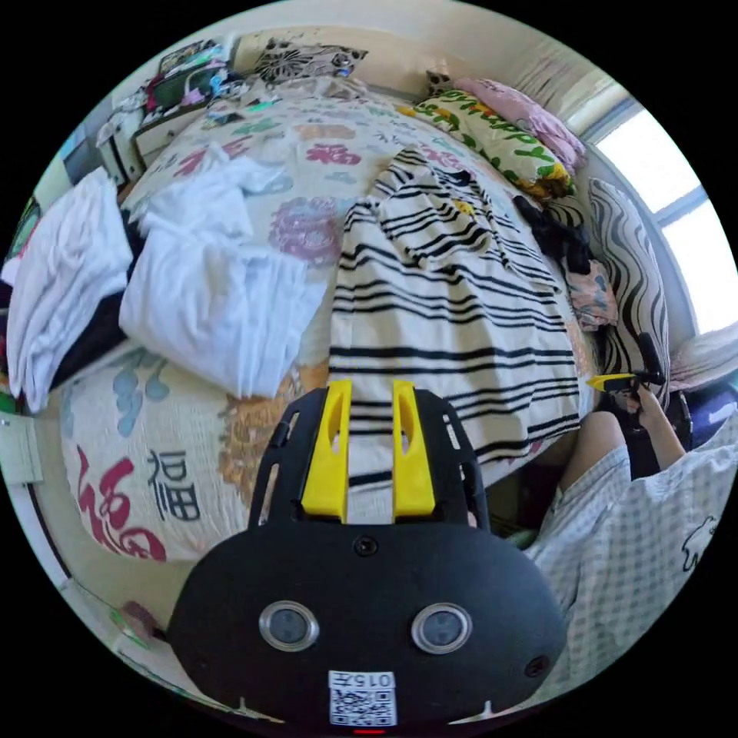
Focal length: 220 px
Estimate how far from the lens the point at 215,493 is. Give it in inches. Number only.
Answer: 6.1
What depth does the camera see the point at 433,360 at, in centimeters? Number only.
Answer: 24.1
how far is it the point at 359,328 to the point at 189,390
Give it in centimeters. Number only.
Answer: 19.1
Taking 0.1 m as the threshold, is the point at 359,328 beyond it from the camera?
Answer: Yes.
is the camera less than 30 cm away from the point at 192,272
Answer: Yes.
